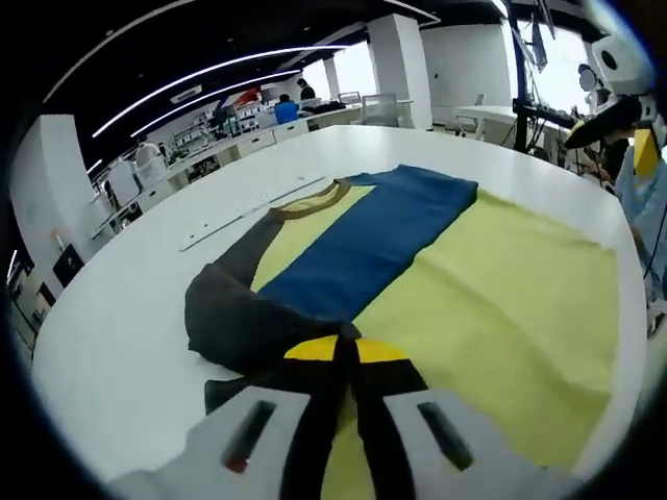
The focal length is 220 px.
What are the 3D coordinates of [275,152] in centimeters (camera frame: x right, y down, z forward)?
(-23.8, -32.3, 70.1)

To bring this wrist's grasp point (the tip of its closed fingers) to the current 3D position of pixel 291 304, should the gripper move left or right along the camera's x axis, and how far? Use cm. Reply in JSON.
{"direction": "left", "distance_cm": 3.9}

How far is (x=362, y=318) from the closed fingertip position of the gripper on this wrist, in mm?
32

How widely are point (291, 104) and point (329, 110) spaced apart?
1.702 ft

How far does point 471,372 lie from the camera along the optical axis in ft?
0.332

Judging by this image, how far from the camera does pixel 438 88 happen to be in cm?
371.8

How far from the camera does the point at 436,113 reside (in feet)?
13.569

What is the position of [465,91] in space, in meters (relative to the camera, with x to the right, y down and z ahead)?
(2.589, -3.260, 3.295)

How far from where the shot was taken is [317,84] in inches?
205.06

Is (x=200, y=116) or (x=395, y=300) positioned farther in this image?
(x=200, y=116)

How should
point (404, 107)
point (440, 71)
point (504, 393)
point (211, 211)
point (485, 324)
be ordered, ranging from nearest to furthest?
point (504, 393)
point (485, 324)
point (211, 211)
point (404, 107)
point (440, 71)

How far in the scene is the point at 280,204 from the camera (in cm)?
33.5

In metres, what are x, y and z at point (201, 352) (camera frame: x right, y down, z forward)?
(-0.109, 0.083, 0.129)

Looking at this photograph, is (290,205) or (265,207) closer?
(290,205)

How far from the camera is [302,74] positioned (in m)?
5.393

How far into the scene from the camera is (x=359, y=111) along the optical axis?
102.98 inches

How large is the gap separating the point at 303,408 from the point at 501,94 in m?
5.112

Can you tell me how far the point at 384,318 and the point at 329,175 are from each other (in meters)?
0.312

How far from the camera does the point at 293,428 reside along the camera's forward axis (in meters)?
0.043

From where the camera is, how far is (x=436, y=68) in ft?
11.231

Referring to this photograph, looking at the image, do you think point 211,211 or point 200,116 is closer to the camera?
point 211,211

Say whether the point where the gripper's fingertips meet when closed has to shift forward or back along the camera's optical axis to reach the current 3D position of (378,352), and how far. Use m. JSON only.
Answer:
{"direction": "back", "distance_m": 0.033}

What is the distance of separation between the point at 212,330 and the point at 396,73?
4.679 m

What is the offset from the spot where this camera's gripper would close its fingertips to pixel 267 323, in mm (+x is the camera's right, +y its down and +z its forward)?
(-47, 1, 7)

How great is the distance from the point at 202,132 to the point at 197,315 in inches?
257.57

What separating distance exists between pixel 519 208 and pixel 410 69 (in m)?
4.456

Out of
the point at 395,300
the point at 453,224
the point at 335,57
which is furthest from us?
the point at 335,57
